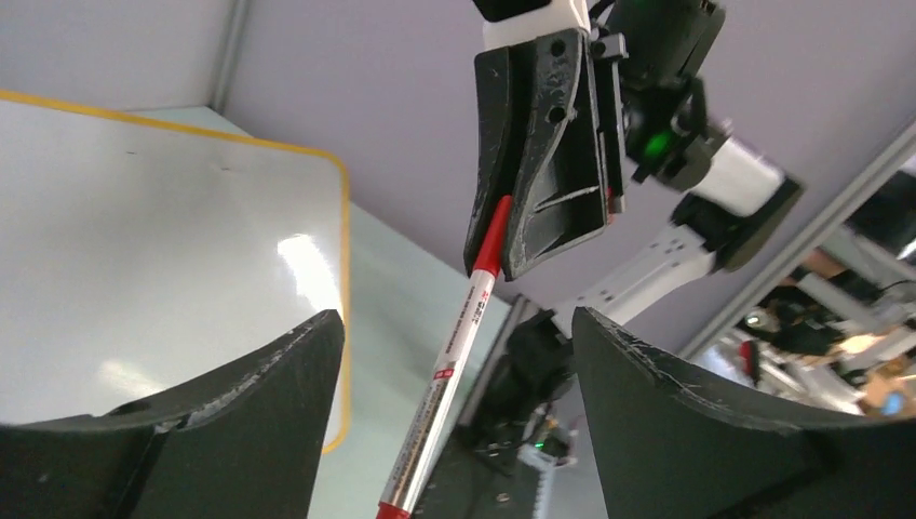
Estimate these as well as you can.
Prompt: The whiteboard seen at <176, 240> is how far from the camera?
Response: about 35.3 centimetres

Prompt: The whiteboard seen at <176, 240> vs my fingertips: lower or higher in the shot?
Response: higher

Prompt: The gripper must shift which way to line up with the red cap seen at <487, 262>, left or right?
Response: right

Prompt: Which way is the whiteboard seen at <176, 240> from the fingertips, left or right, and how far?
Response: left 21.6 centimetres

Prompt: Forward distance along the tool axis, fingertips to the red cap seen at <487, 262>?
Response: about 4.0 centimetres

